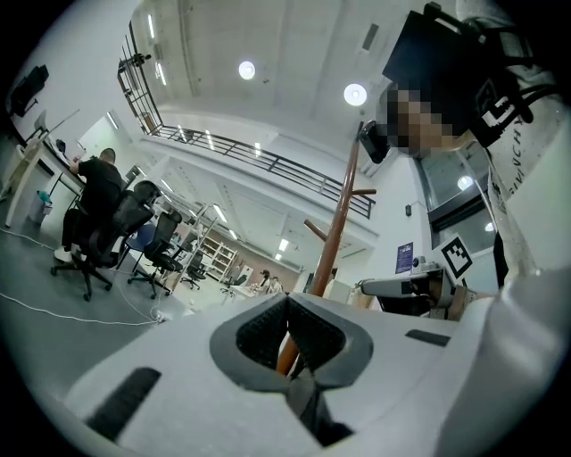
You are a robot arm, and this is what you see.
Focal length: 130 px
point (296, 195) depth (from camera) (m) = 2.67
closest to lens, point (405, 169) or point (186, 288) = point (405, 169)
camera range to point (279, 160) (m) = 3.19
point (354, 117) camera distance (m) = 2.87
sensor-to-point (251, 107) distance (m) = 3.34
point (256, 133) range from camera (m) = 3.83
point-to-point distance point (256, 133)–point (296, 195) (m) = 2.95
